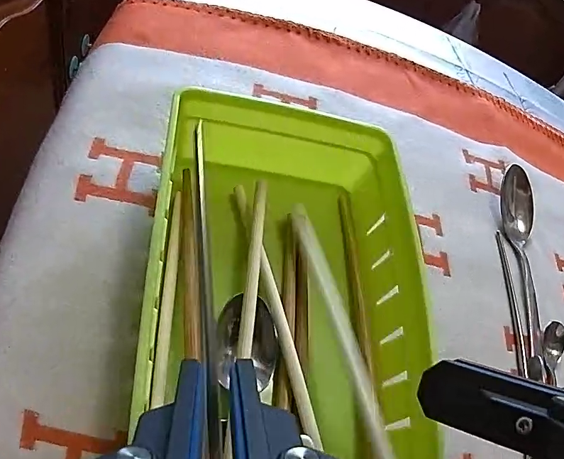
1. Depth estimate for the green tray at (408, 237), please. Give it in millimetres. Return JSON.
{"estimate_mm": 201}
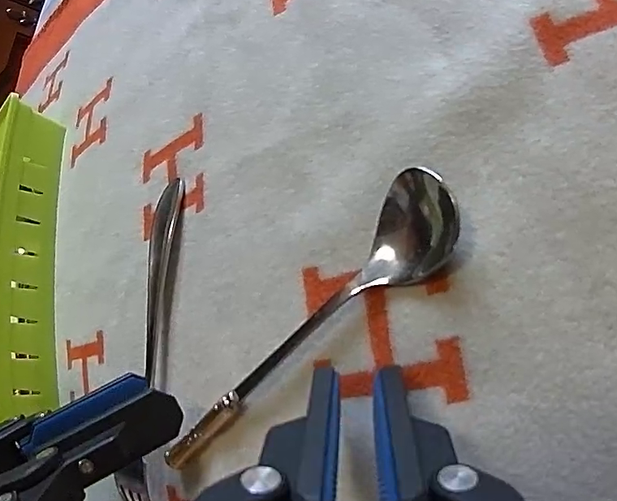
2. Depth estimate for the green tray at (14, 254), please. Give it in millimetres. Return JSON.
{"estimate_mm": 258}
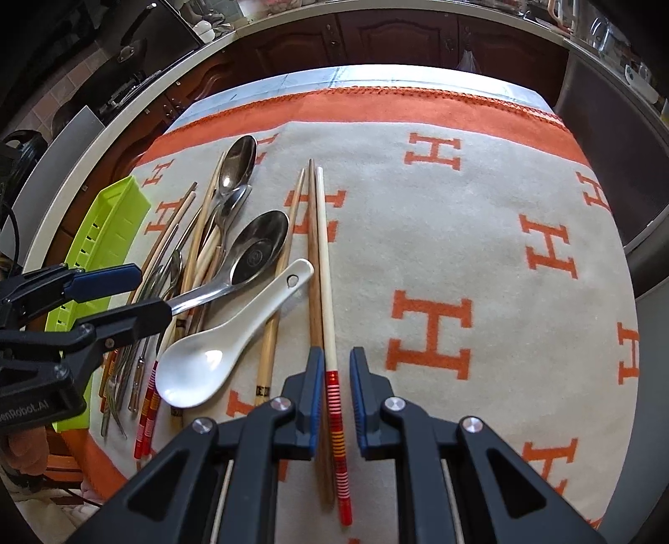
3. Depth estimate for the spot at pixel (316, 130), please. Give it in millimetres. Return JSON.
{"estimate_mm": 216}
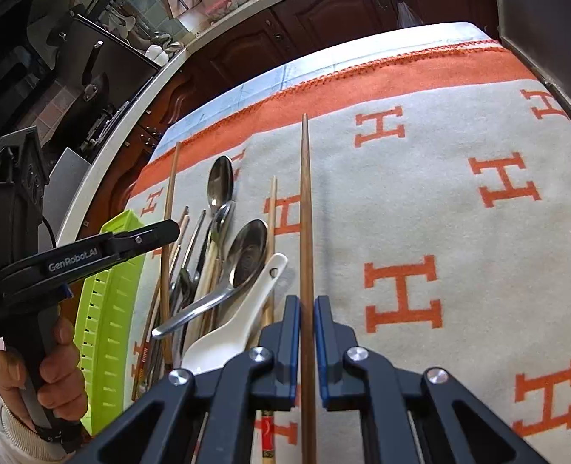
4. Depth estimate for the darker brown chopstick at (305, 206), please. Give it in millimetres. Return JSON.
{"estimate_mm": 158}
